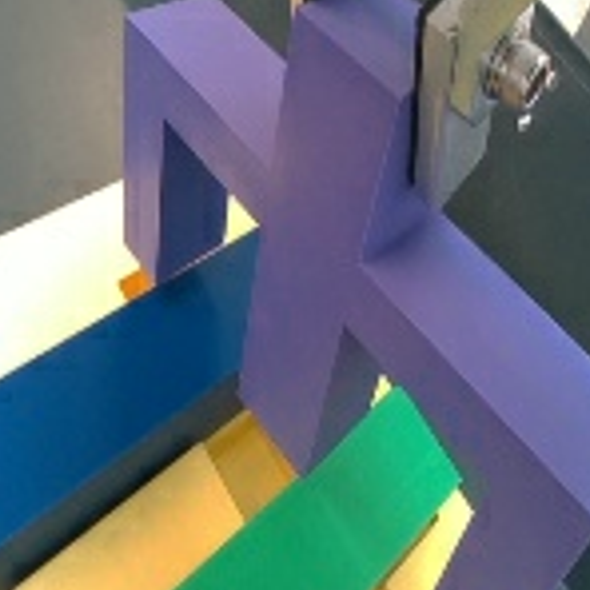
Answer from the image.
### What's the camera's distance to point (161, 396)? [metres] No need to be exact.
0.22

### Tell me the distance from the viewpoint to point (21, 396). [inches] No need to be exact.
8

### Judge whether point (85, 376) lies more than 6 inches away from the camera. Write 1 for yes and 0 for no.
1

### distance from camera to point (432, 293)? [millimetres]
141

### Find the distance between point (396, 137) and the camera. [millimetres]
125

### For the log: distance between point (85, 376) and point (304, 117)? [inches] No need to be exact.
4

